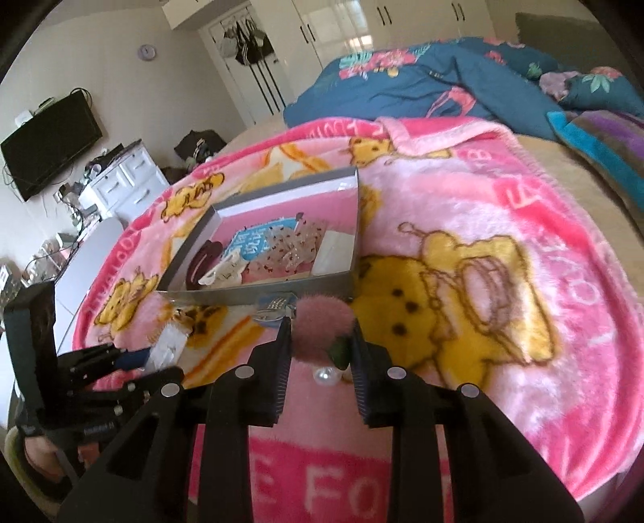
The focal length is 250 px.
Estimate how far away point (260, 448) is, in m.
0.160
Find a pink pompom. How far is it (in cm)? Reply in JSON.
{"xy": [323, 320], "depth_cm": 11.7}
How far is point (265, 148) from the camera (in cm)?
67.0
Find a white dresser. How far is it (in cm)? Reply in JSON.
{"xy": [124, 191], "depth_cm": 113.9}
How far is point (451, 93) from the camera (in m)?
0.430
